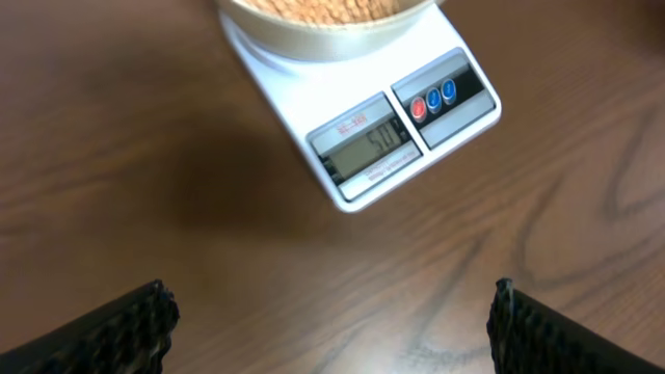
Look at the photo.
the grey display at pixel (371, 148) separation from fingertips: 158 millimeters
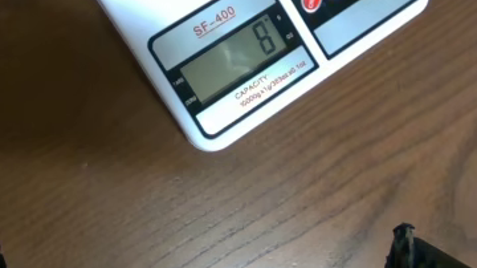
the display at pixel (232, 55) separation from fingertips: 125 millimeters
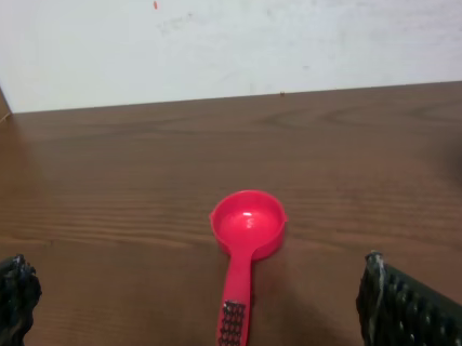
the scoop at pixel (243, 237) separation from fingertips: 230 millimeters
